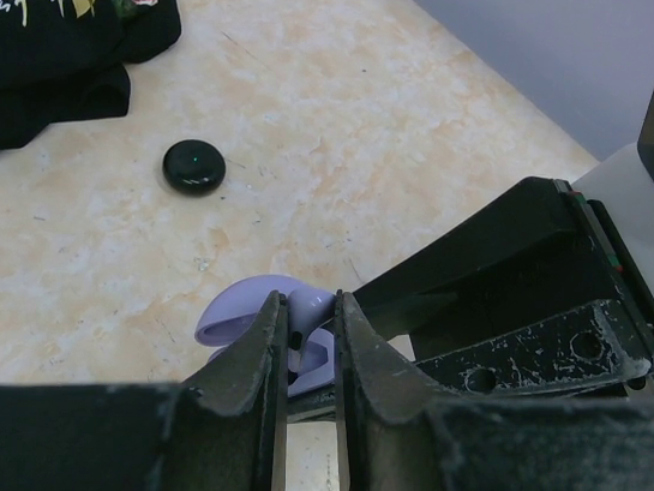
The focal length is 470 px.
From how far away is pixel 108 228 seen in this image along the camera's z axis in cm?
33.4

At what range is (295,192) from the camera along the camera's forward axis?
0.400 m

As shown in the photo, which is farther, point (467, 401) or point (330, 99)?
point (330, 99)

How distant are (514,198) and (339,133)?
31.3cm

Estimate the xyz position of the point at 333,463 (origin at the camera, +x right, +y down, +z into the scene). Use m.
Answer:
(0.004, 0.141, 0.301)

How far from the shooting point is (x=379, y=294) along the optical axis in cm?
17.3

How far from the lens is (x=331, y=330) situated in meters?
0.162

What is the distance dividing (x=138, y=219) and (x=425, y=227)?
0.242 metres

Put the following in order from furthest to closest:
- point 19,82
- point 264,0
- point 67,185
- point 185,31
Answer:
point 264,0 > point 185,31 > point 67,185 > point 19,82

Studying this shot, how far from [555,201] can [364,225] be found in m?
0.258

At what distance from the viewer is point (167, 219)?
352 millimetres

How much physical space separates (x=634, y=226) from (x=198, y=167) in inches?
11.57

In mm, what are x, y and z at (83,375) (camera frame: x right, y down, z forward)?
(-151, 80, 283)

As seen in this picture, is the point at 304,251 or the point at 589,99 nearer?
the point at 304,251

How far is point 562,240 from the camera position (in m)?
0.150

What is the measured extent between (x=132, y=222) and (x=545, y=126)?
469 mm

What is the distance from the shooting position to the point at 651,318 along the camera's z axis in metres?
0.141

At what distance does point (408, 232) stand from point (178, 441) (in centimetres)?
38.9

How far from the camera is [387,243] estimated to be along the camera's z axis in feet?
1.318

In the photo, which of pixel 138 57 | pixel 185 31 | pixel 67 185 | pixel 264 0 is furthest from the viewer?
pixel 264 0

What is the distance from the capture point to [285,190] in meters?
0.398

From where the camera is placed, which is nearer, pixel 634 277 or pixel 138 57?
pixel 634 277

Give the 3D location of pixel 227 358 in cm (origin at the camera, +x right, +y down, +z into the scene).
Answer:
(-2.0, 2.2, 9.3)
